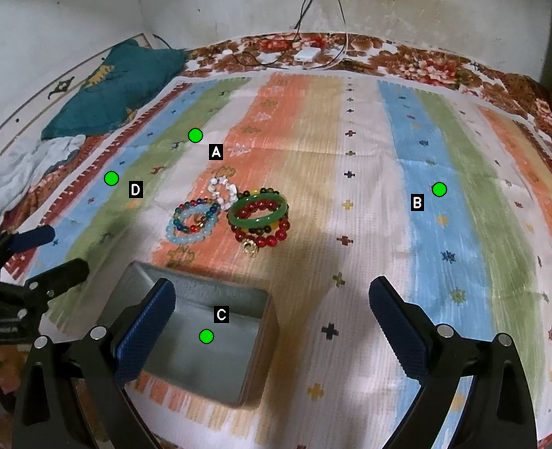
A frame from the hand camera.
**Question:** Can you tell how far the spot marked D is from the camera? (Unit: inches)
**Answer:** It's about 16.4 inches away.

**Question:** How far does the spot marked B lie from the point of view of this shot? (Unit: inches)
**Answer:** Roughly 12.1 inches.

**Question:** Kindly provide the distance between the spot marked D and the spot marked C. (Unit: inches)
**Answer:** ~15.6 inches

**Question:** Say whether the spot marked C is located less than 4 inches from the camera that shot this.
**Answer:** No

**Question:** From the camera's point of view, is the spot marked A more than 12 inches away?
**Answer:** Yes

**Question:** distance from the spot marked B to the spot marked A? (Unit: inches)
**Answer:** Somewhere around 18.4 inches.

